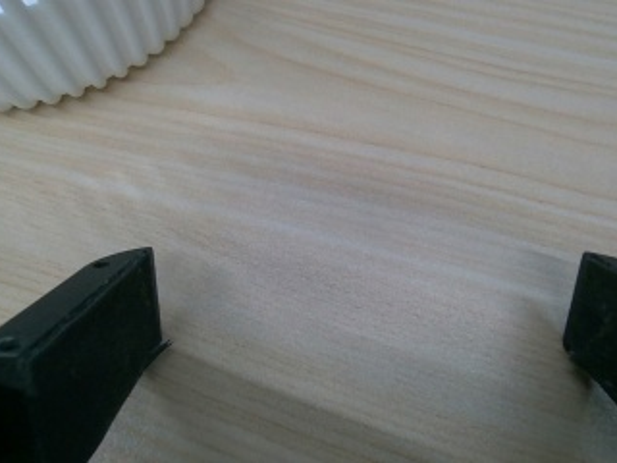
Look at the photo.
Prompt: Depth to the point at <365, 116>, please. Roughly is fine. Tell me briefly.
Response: Around 0.16 m.

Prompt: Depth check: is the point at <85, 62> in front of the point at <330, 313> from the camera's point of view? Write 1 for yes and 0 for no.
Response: 0

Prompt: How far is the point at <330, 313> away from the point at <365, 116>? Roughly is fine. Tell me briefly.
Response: Roughly 0.08 m in a straight line.

